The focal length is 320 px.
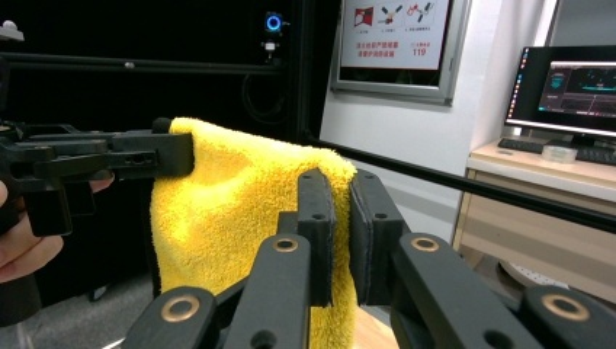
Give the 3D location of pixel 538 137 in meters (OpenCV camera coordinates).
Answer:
(1.104, -0.176, 1.498)

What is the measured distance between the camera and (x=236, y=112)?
144.3cm

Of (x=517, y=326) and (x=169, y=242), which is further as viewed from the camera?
(x=169, y=242)

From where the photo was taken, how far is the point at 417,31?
1277mm

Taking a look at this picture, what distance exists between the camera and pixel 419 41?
128.3 cm

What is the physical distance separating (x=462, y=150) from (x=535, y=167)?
251mm

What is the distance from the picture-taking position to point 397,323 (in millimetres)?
75

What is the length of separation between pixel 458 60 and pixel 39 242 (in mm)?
1349

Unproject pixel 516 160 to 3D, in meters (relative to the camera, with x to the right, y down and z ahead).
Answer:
(0.782, -0.051, 1.173)

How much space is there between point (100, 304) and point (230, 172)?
1624mm

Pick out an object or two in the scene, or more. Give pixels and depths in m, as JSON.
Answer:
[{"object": "cloth", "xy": [240, 218], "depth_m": 0.143}]

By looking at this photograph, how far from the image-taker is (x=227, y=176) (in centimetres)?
16.2

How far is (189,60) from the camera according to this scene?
1183 mm

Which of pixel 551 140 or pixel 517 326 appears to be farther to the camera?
pixel 551 140

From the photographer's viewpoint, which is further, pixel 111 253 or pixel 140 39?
pixel 111 253

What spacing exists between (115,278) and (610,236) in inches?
76.74

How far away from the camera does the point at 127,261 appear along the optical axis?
4.772 feet

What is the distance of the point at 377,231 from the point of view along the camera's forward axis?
0.261 feet
